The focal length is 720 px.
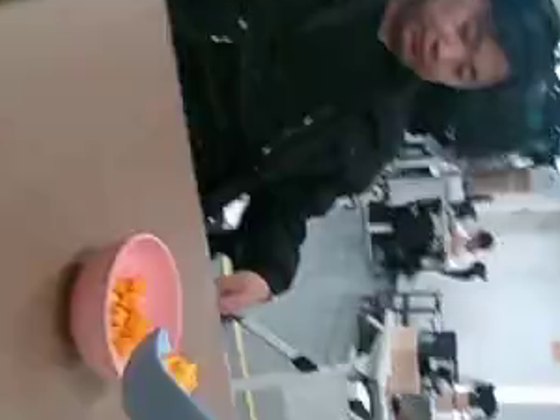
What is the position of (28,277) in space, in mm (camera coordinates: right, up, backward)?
(-195, -52, -556)

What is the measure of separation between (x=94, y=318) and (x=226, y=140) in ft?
2.311

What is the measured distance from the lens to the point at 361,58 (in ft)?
4.158

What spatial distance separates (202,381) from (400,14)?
72.2 centimetres

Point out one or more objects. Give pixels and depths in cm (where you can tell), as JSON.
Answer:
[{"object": "dark jacket", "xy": [303, 45], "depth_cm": 122.6}, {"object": "pink bowl", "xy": [120, 307]}]

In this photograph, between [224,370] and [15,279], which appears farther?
[224,370]

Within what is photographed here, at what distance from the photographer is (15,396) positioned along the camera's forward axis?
1.742 ft

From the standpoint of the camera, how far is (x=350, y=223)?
23.066 ft

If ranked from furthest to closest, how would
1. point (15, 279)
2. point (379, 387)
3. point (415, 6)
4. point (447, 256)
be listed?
point (447, 256)
point (379, 387)
point (415, 6)
point (15, 279)

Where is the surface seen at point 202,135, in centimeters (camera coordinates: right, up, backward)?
(-13.2, 12.6, -123.2)

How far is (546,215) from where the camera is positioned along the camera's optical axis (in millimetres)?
8706

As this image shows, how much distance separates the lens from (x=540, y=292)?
25.385ft

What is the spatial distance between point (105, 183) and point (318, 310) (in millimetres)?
5191

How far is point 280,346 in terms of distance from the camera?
2929mm

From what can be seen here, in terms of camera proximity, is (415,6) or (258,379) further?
(258,379)

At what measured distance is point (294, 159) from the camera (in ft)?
4.207

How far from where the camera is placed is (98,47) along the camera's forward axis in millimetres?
684

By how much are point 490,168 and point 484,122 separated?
0.209m
